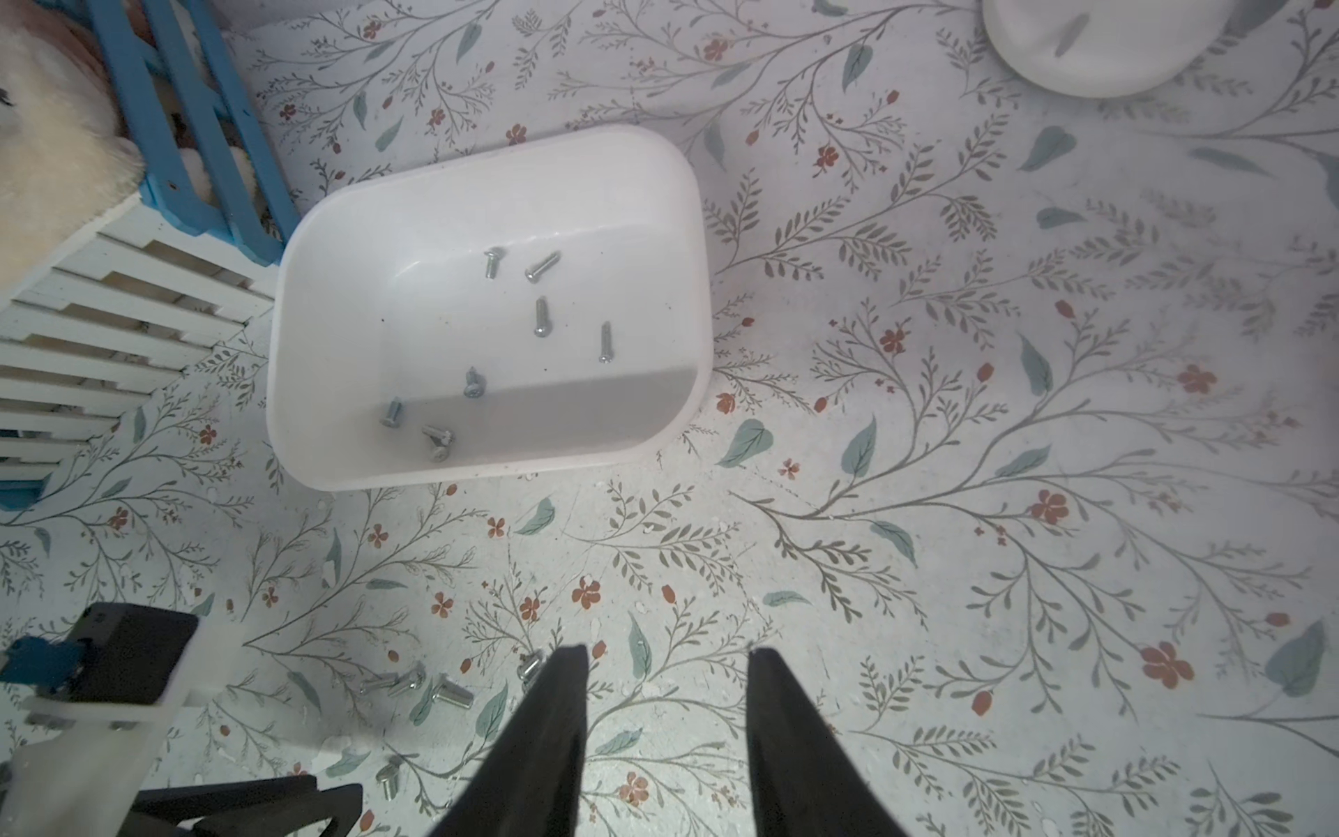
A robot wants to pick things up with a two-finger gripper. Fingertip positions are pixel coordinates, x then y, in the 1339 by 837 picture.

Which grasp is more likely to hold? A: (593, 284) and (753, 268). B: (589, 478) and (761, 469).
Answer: A

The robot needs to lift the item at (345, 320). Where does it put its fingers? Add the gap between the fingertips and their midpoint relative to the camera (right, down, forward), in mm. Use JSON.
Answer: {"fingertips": [[501, 430], [501, 522]], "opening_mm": 46, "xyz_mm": [-88, 33, 254]}

